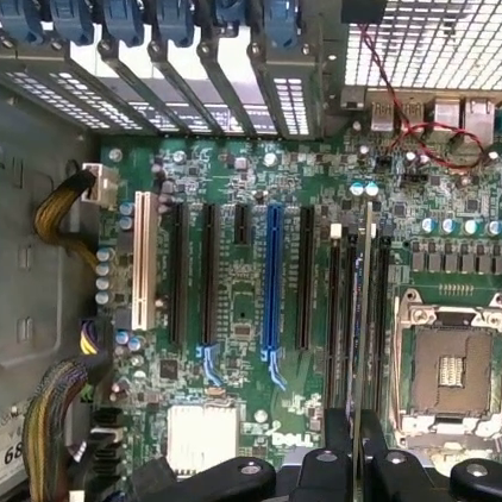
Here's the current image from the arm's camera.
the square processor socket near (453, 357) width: 49 millimetres.
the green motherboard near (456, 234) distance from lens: 296 millimetres.
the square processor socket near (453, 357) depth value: 298 millimetres.
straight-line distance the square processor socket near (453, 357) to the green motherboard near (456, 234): 78 millimetres.
